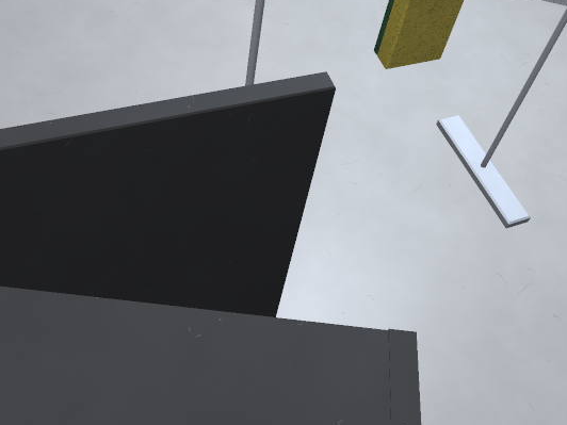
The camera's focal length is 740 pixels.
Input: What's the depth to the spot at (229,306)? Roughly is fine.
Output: 603 millimetres
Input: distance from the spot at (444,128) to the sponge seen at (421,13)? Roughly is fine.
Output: 308 millimetres
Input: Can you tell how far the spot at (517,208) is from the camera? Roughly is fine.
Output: 820 millimetres
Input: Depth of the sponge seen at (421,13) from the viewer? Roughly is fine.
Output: 588 millimetres
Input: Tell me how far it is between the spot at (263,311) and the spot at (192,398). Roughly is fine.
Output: 331 millimetres
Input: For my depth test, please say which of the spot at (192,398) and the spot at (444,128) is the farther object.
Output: the spot at (444,128)
